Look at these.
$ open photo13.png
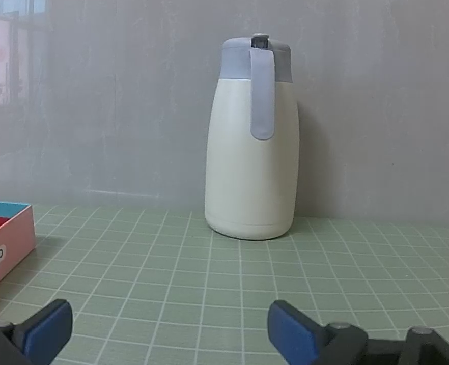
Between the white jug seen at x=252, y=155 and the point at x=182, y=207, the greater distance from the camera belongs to the point at x=182, y=207.
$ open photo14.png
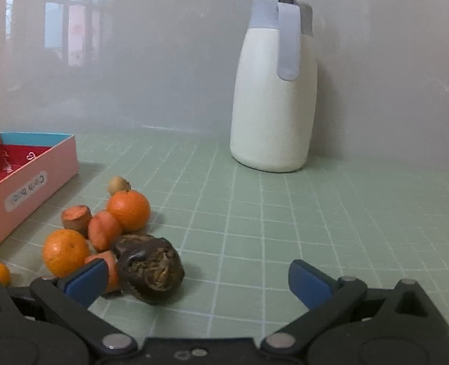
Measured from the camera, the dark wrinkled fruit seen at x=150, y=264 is 175 mm away.
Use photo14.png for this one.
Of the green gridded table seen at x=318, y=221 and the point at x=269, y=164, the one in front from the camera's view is the green gridded table seen at x=318, y=221.
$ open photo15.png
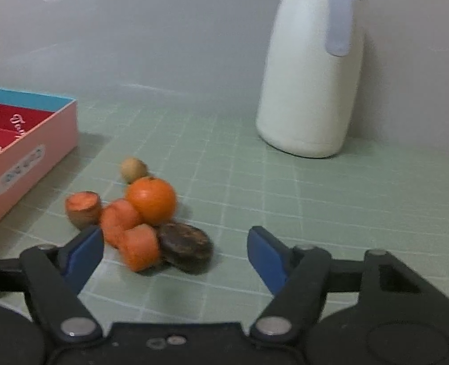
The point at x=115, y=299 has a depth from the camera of 204 mm.
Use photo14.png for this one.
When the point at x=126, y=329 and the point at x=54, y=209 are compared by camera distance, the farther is the point at x=54, y=209.
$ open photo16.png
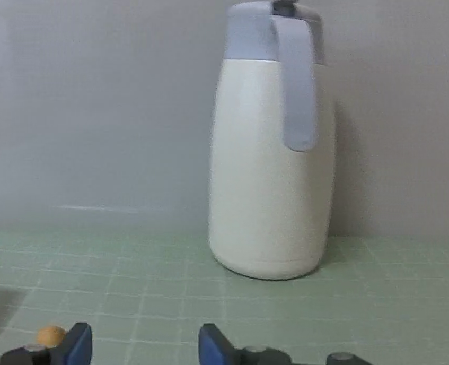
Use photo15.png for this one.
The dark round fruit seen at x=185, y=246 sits 227 mm from the camera.
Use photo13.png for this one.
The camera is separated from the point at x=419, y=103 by 596 mm.
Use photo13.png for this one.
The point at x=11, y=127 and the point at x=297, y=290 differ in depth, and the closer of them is the point at x=297, y=290.
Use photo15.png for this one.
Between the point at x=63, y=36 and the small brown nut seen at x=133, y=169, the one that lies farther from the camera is the point at x=63, y=36.
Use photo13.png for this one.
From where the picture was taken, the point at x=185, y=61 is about 600 mm away.
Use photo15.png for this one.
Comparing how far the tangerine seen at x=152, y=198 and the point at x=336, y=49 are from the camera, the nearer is the tangerine seen at x=152, y=198.
